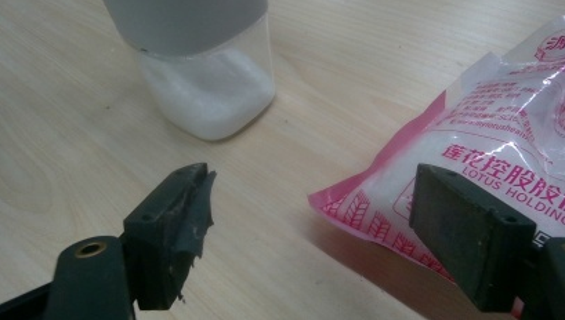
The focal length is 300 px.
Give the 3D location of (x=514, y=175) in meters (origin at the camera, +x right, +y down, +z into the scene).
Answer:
(0.086, 0.006, 0.111)

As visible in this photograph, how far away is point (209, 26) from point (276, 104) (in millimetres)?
89

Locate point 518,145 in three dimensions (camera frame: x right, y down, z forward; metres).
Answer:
(0.092, -0.006, 0.116)

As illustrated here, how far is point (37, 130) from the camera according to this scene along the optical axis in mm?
222

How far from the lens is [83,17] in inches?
12.78

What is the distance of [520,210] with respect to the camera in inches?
4.19

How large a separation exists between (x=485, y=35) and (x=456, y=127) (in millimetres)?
180

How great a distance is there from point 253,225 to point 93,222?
0.307ft

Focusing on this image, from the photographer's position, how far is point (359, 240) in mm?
156

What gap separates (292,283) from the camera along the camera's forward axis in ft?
0.478

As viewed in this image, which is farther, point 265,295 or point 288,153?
point 288,153

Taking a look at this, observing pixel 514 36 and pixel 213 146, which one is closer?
pixel 213 146

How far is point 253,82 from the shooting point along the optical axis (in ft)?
0.651

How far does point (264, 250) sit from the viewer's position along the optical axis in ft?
0.513

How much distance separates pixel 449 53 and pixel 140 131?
25.1 centimetres

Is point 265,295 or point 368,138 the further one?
point 368,138

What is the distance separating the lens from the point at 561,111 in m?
0.128

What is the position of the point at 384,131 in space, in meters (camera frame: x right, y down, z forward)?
(0.068, -0.019, 0.198)

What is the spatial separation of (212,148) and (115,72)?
0.133m

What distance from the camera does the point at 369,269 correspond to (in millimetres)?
147

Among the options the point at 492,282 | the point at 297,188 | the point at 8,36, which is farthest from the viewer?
the point at 8,36

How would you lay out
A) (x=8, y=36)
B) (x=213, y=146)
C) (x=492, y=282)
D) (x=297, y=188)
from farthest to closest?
(x=8, y=36)
(x=213, y=146)
(x=297, y=188)
(x=492, y=282)

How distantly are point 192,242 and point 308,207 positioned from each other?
0.323 feet
